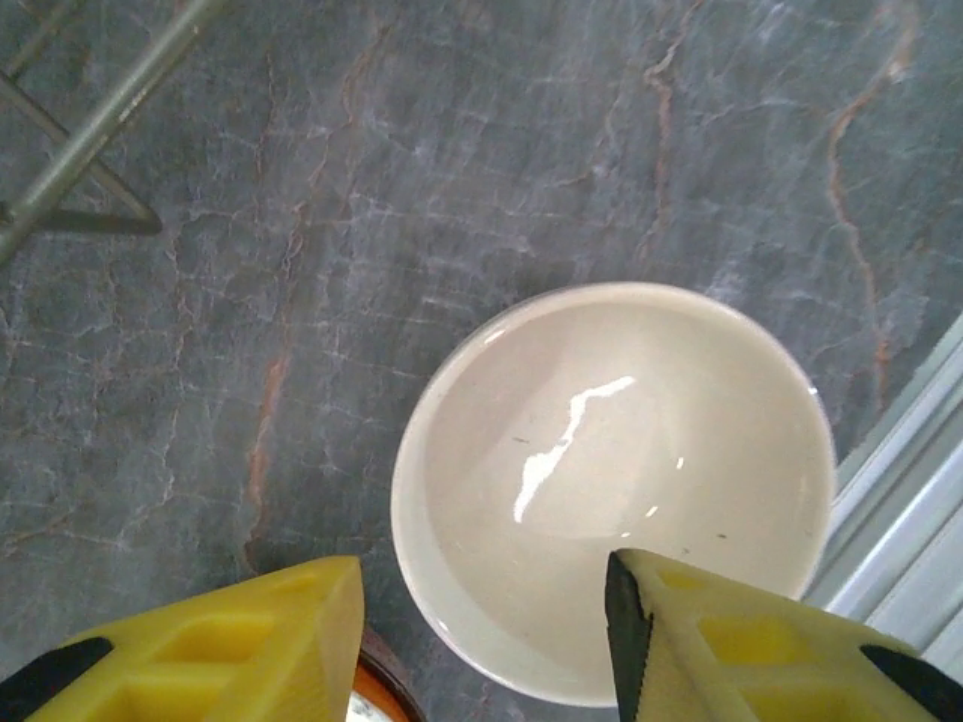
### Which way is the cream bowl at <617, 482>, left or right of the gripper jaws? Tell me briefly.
The cream bowl at <617, 482>? right.

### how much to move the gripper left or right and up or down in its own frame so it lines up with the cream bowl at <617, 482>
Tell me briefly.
Move 4.5 cm right and 4.9 cm down.

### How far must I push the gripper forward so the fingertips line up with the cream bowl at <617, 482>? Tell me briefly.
About 9.1 cm, forward only.

